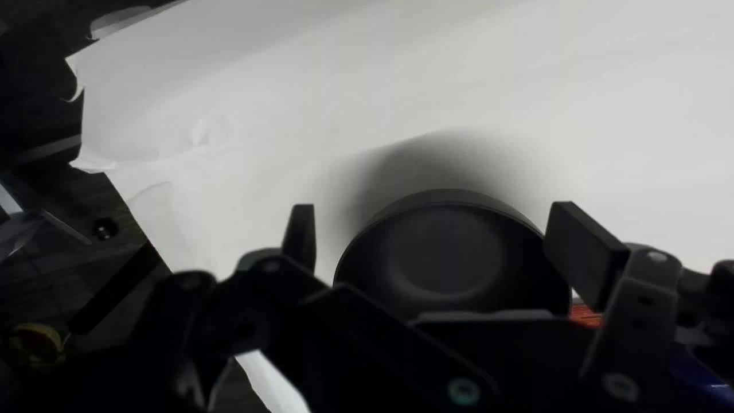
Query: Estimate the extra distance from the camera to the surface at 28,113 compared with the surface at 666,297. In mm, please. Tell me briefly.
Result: About 1143 millimeters.
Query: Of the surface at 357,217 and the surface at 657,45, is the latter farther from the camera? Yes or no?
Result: No
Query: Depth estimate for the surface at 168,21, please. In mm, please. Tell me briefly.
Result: Somewhere near 315 millimeters.
